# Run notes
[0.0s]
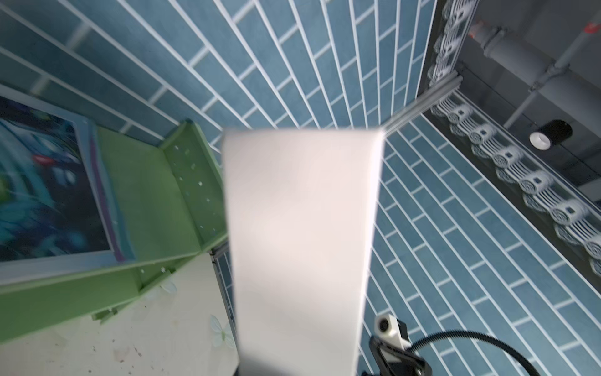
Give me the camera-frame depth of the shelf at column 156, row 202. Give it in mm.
The shelf at column 156, row 202 sits about 310 mm away.
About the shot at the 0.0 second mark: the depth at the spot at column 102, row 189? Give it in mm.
Around 243 mm.
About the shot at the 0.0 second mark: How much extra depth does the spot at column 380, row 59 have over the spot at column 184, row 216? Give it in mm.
100 mm farther.
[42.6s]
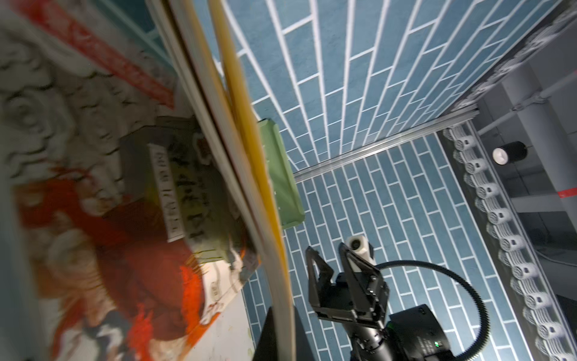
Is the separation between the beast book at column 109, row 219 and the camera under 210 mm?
yes
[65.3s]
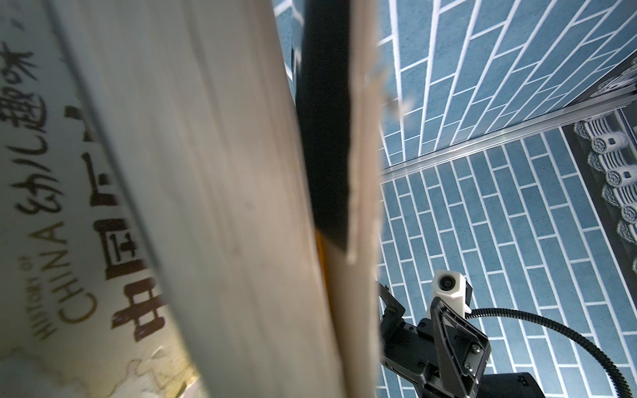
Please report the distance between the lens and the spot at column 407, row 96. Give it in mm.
It's roughly 368 mm from the lens.
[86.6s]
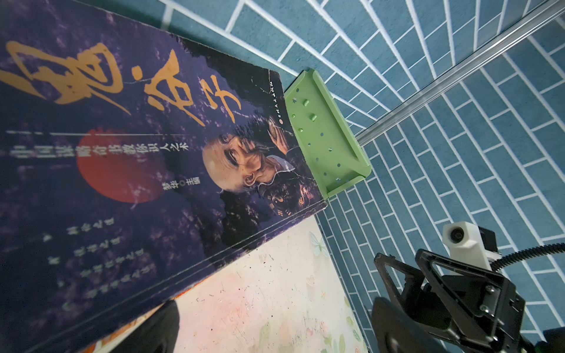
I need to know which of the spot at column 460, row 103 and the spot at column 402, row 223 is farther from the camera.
The spot at column 402, row 223, I'd say.
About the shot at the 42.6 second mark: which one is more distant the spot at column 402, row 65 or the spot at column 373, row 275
That's the spot at column 402, row 65.
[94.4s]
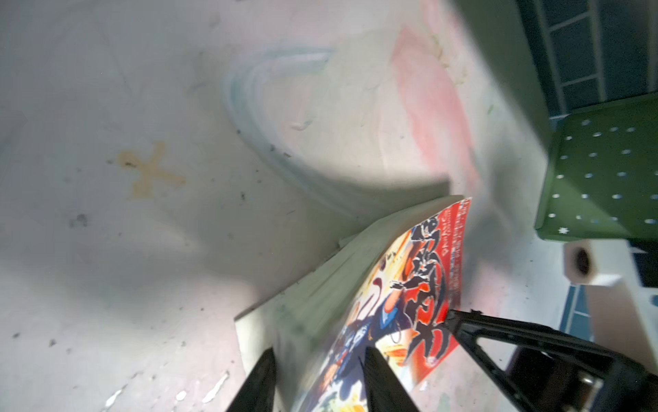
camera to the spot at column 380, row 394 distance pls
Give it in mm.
73 mm, roughly.
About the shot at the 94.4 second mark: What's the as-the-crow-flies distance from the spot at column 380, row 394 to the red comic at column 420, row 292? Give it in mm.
It's about 121 mm.
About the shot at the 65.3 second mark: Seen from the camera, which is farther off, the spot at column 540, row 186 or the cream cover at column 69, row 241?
The spot at column 540, row 186, by depth.
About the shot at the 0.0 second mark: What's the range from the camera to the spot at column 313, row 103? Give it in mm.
Roughly 468 mm from the viewpoint.
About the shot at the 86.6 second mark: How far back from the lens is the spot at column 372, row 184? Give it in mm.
Its depth is about 705 mm.
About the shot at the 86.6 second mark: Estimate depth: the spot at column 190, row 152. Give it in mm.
128 mm.
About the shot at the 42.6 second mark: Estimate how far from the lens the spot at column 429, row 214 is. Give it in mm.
Its depth is about 688 mm.
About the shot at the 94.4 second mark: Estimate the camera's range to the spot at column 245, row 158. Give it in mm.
117 mm.
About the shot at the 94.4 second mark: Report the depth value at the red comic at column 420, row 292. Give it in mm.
It's roughly 179 mm from the lens.
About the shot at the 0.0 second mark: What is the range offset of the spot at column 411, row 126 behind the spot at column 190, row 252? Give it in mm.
By about 326 mm.
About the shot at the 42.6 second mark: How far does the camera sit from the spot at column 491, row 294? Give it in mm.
Somewhere near 623 mm.
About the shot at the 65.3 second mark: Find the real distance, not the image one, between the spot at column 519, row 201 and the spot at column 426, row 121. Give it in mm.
Estimated: 360 mm.
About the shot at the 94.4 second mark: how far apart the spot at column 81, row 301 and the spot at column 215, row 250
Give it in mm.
It's about 50 mm.
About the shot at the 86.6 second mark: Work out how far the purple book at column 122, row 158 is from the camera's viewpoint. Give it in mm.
The camera is 100 mm from the purple book at column 122, row 158.
